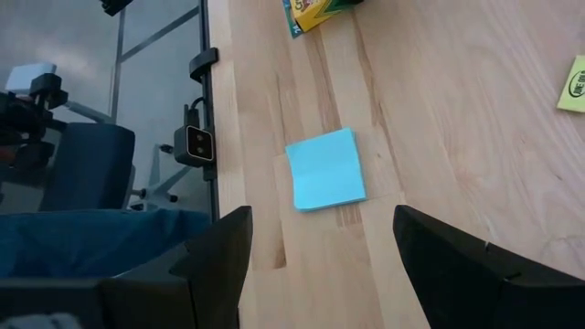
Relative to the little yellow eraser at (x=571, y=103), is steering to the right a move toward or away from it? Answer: toward
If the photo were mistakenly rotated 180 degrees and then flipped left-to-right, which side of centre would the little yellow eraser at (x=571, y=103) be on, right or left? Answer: right
